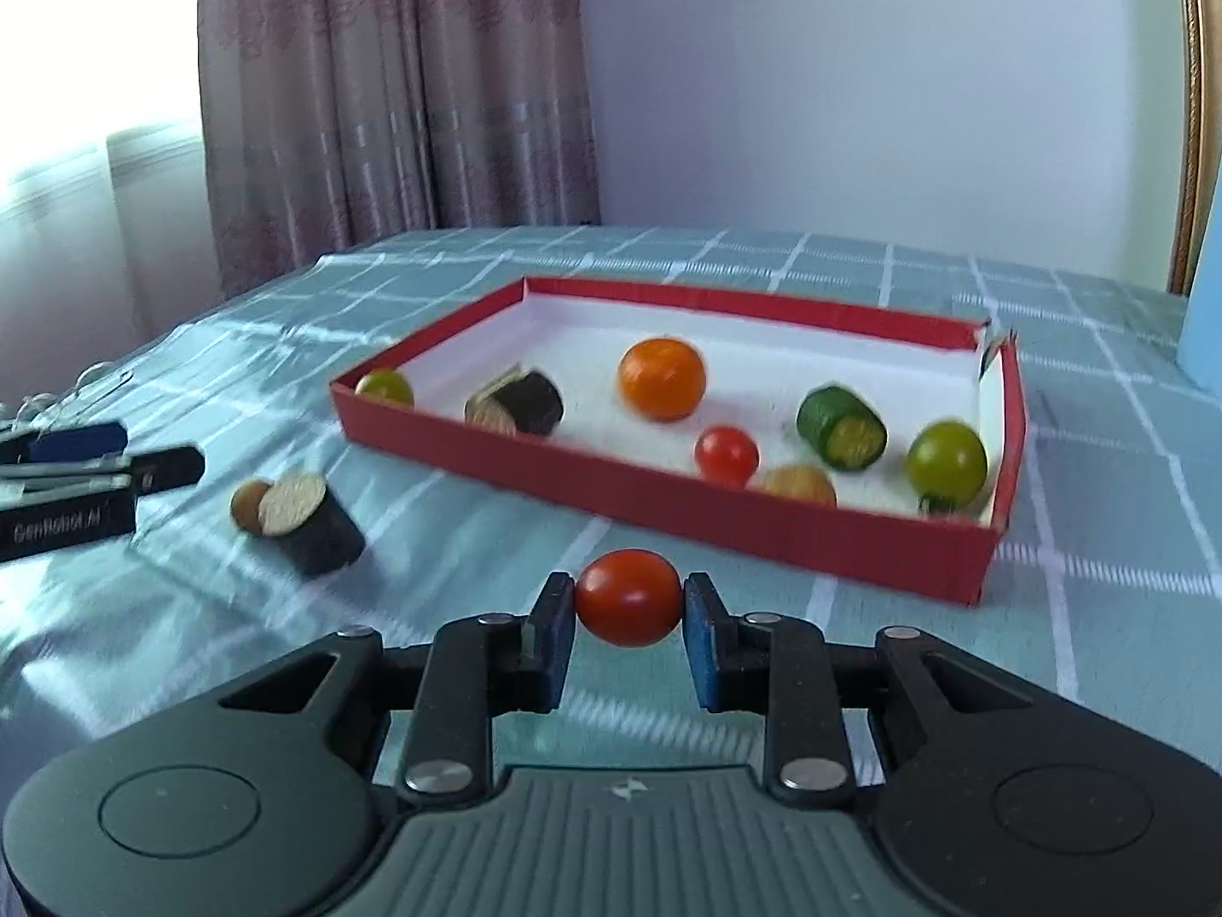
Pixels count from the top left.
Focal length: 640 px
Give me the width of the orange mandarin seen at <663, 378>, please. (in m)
Somewhere near 0.044 m.

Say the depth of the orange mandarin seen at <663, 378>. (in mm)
Its depth is about 302 mm.

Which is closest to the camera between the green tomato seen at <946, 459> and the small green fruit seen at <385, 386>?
It looks like the green tomato is nearer.

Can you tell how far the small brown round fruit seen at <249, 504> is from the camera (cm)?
Depth: 24.6 cm.

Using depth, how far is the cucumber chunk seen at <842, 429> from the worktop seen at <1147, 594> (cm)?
About 14.9 cm.

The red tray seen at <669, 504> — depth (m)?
Close to 0.230 m.

